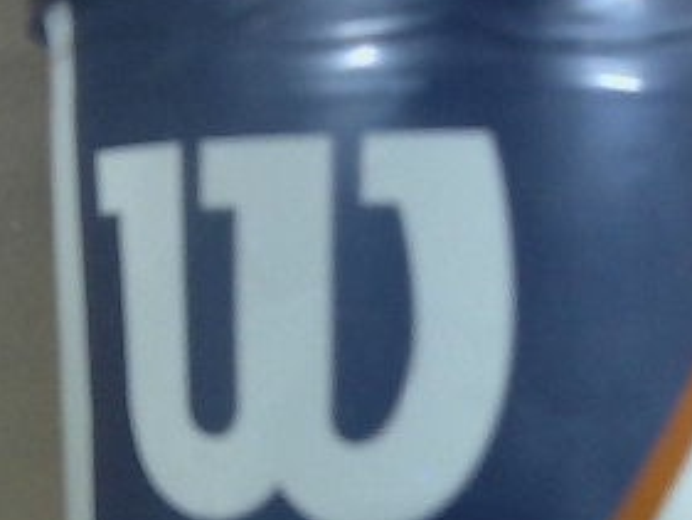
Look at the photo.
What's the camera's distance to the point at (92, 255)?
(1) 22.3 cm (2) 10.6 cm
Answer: (2) 10.6 cm
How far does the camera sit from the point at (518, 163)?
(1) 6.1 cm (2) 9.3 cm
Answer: (2) 9.3 cm
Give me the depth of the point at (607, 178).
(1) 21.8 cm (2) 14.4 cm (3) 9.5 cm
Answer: (3) 9.5 cm
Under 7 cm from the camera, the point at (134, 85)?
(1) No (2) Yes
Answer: (1) No
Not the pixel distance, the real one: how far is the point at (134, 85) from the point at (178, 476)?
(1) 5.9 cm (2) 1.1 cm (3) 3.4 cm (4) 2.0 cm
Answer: (3) 3.4 cm
